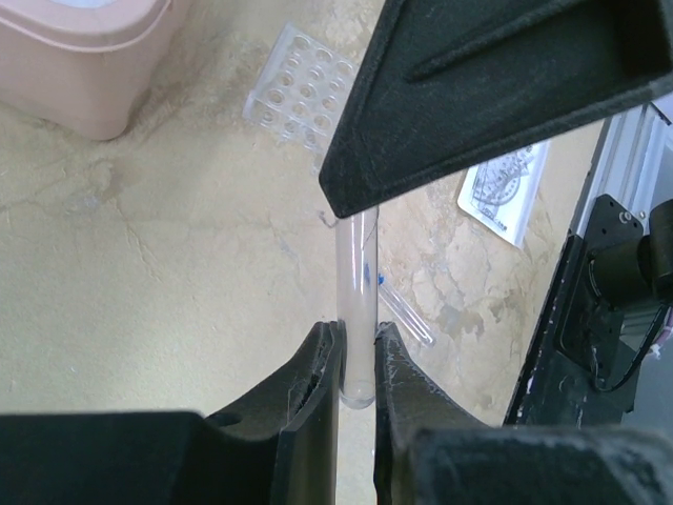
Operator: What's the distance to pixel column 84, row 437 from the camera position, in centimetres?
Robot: Roughly 3 cm from the viewpoint.
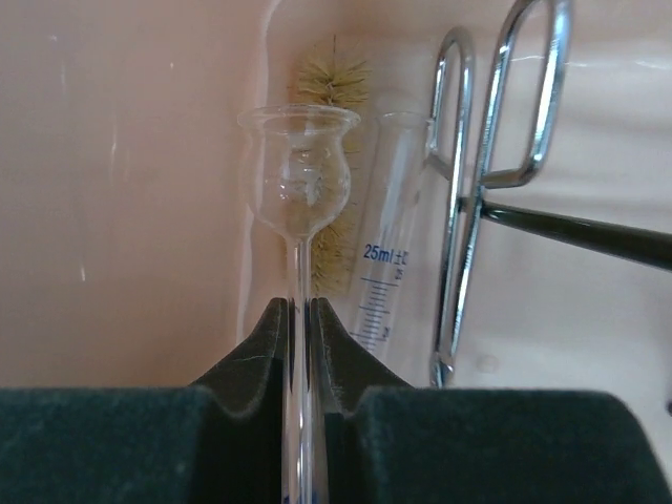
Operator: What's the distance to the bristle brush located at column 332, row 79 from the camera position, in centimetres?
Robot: Roughly 16 cm from the viewpoint.
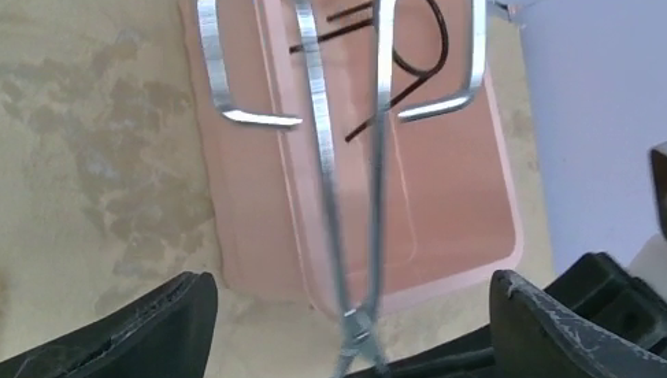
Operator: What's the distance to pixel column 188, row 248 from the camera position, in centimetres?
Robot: Roughly 44 cm from the viewpoint.
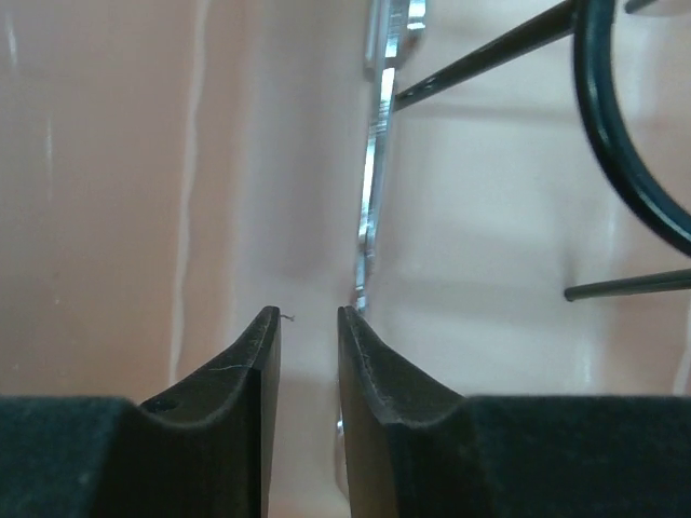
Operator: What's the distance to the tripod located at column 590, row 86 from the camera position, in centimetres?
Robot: Roughly 8 cm from the viewpoint.
